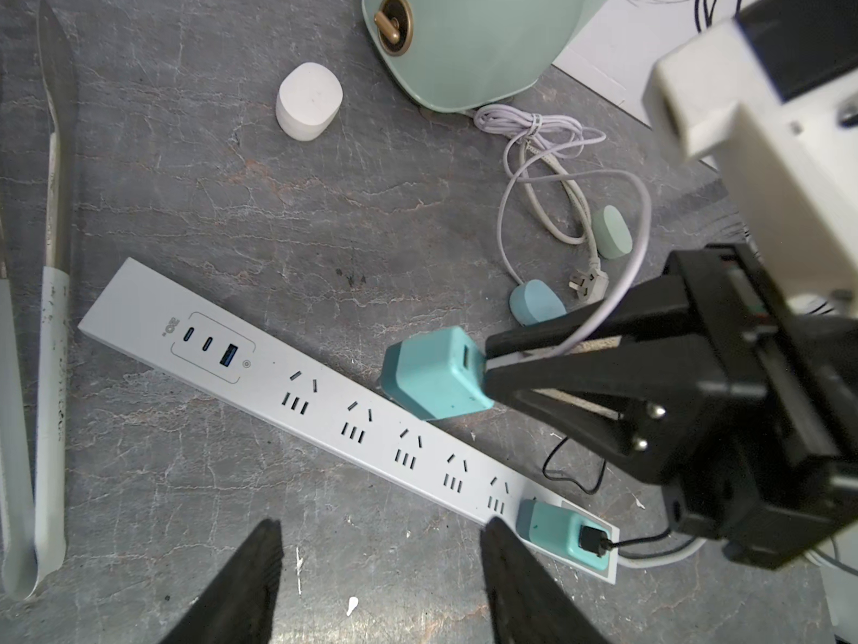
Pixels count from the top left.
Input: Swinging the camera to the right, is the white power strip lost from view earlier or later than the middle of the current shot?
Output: earlier
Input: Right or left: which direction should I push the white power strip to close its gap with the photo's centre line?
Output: right
